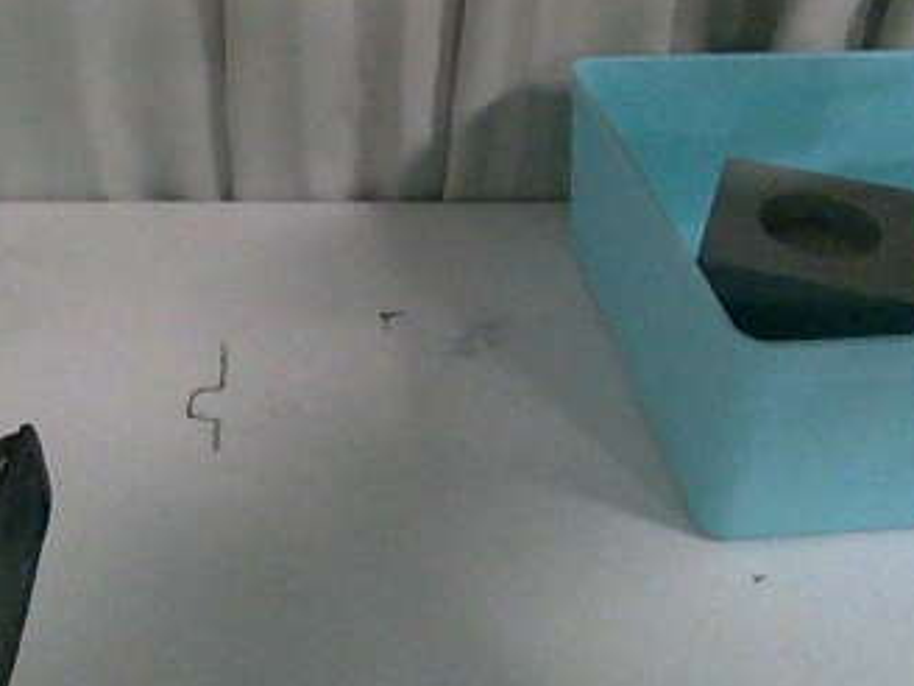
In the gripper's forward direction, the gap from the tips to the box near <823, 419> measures 0.221 m.
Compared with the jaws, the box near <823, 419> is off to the right.
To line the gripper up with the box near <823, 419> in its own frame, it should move 0.148 m right and 0.187 m down.
